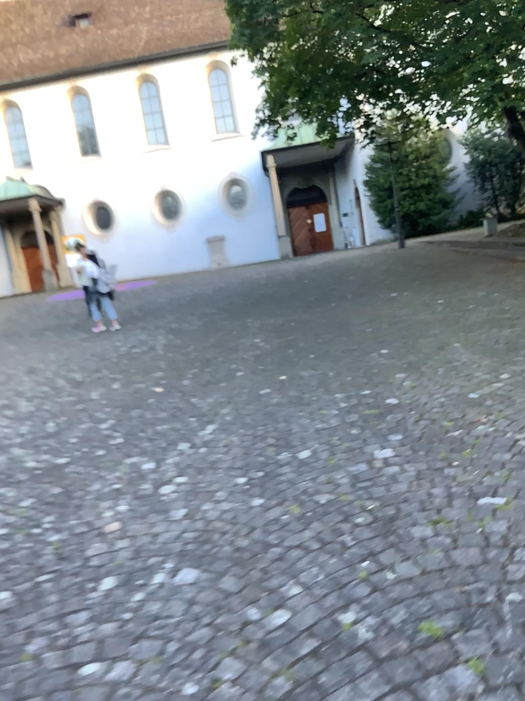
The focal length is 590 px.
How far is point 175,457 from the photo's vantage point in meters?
3.81

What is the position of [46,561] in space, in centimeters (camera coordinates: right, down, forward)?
(-101, 102, 275)

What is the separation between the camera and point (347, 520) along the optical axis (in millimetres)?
2672

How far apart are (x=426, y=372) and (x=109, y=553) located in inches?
115

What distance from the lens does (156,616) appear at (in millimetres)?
2221

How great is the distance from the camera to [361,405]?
422cm

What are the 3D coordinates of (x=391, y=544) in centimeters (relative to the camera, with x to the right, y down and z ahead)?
(53, 83, 242)

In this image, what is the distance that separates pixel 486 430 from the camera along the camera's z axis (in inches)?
133

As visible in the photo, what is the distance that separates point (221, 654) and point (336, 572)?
1.83ft

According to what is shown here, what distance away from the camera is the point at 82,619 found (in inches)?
89.4

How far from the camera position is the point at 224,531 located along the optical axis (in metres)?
2.77

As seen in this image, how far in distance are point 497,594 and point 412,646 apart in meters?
0.39

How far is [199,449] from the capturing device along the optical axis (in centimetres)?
389

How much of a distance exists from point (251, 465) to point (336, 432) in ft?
2.08

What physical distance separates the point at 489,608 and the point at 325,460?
149 cm

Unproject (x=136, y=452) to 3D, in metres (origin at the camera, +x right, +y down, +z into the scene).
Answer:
(-0.85, 0.74, 4.01)

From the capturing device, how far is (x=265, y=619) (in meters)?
2.10

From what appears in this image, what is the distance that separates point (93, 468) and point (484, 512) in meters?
2.45
